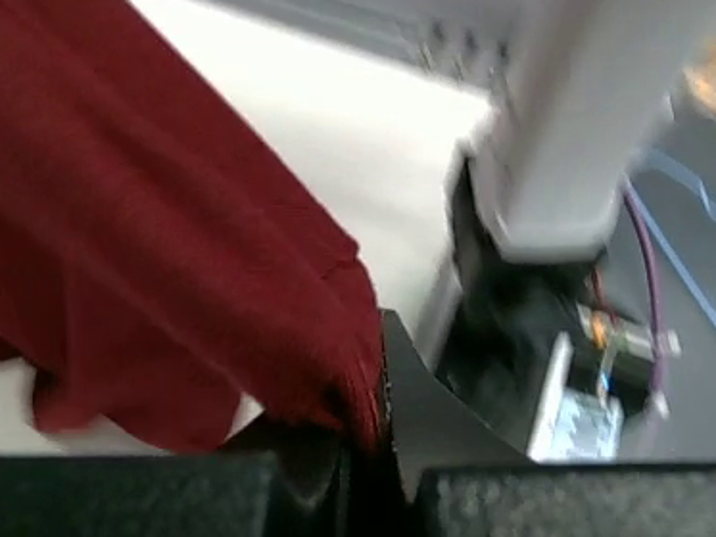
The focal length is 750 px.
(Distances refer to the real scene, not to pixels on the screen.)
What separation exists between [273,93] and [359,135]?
78 millimetres

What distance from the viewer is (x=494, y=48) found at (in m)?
0.64

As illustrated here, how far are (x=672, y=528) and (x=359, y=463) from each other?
5.2 centimetres

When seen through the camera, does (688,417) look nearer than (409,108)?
Yes

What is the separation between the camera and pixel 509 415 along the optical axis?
44.2 cm

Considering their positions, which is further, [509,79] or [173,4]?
[173,4]

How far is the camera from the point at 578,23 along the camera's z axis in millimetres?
233

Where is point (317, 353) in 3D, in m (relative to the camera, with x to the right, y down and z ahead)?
(-0.006, 0.013, 0.116)

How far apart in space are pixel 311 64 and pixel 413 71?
8.6 cm

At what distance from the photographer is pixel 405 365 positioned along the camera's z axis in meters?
0.11

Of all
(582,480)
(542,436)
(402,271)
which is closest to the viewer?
(582,480)

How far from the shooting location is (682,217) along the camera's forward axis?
0.53m

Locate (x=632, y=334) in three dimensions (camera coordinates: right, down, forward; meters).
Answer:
(0.178, 0.043, 0.484)

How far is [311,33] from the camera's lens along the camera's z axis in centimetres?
63.4

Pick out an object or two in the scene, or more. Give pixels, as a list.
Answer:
- red cloth [47,196]

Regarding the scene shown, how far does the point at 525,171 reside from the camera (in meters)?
0.30

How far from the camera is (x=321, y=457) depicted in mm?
80

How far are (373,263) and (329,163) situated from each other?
0.09m
